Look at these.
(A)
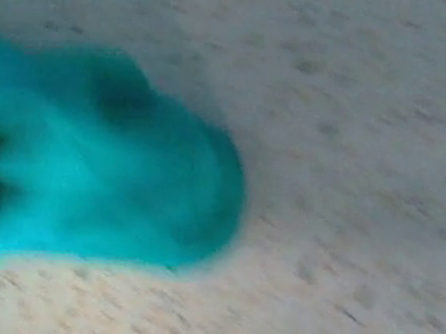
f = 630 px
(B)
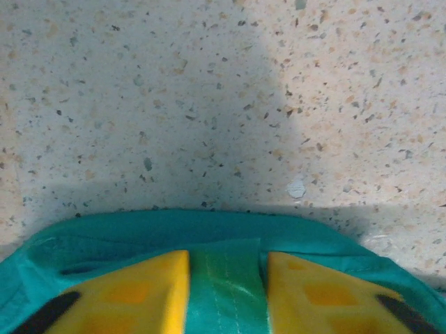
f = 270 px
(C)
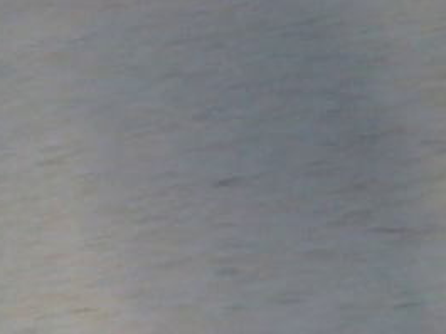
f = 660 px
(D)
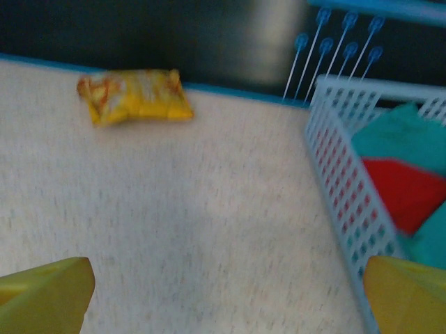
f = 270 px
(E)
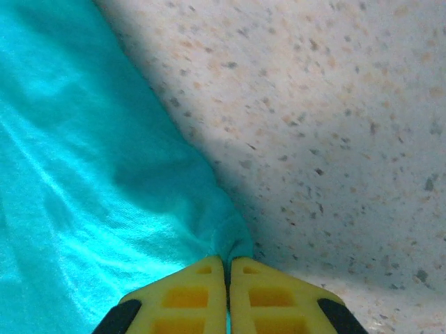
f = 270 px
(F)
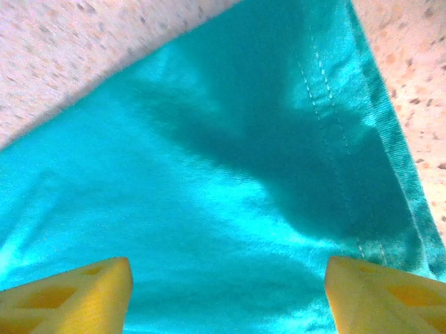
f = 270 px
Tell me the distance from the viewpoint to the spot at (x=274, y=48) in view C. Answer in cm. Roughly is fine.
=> Measured from the camera, the spot at (x=274, y=48) in view C is 34 centimetres away.
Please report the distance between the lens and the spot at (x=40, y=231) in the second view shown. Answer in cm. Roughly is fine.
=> The spot at (x=40, y=231) in the second view shown appears at a camera distance of 12 centimetres.
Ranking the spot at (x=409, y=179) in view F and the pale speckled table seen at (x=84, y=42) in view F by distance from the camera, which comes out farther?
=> Seen from the camera, of the spot at (x=409, y=179) in view F and the pale speckled table seen at (x=84, y=42) in view F the further one is the pale speckled table seen at (x=84, y=42) in view F.
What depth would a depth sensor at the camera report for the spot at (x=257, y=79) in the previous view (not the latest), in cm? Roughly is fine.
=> The camera sees the spot at (x=257, y=79) in the previous view (not the latest) at a depth of 10 centimetres.
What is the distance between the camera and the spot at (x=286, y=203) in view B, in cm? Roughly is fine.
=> In camera coordinates, the spot at (x=286, y=203) in view B has a depth of 12 centimetres.
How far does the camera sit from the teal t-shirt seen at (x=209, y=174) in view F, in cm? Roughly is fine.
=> The distance between the lens and the teal t-shirt seen at (x=209, y=174) in view F is 12 centimetres.
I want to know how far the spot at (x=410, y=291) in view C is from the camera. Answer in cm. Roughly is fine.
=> In camera coordinates, the spot at (x=410, y=291) in view C has a depth of 27 centimetres.
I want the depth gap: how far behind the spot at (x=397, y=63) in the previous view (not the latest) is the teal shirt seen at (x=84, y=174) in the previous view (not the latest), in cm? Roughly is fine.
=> The offset in depth of the teal shirt seen at (x=84, y=174) in the previous view (not the latest) relative to the spot at (x=397, y=63) in the previous view (not the latest) is 3 centimetres.
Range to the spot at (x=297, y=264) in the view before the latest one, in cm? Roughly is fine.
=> Looking through the camera, the spot at (x=297, y=264) in the view before the latest one is about 11 centimetres away.
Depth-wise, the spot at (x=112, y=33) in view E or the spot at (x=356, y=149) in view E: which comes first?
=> Of the spot at (x=112, y=33) in view E and the spot at (x=356, y=149) in view E, the lower depth value goes to the spot at (x=356, y=149) in view E.
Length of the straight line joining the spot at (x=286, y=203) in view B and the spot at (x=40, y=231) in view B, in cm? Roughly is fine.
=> Measured point to point, the spot at (x=286, y=203) in view B and the spot at (x=40, y=231) in view B are 11 centimetres apart.
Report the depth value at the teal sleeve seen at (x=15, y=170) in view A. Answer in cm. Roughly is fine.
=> Along the camera's viewing axis, the teal sleeve seen at (x=15, y=170) in view A is 15 centimetres out.
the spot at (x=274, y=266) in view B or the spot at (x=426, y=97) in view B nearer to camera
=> Of the spot at (x=274, y=266) in view B and the spot at (x=426, y=97) in view B, the camera is closer to the spot at (x=274, y=266) in view B.
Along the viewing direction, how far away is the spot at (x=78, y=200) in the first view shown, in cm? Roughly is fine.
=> Along the camera's viewing axis, the spot at (x=78, y=200) in the first view shown is 15 centimetres out.
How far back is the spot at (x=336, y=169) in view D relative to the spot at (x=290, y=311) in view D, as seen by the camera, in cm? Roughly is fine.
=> How much farther the spot at (x=336, y=169) in view D is than the spot at (x=290, y=311) in view D from the camera: 5 centimetres.
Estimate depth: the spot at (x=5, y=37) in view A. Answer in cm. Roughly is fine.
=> Looking through the camera, the spot at (x=5, y=37) in view A is about 19 centimetres away.
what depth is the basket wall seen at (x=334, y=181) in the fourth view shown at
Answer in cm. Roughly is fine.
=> The photo places the basket wall seen at (x=334, y=181) in the fourth view shown at a depth of 28 centimetres.
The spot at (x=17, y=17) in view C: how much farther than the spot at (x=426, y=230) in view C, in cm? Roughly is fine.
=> Along the viewing axis, the spot at (x=17, y=17) in view C lies beyond the spot at (x=426, y=230) in view C by 14 centimetres.
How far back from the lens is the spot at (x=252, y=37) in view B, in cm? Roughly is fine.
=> Judging by eye, the spot at (x=252, y=37) in view B is 10 centimetres from the camera.
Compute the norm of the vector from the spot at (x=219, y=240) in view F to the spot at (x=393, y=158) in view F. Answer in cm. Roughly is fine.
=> Between the spot at (x=219, y=240) in view F and the spot at (x=393, y=158) in view F, the distance is 8 centimetres.
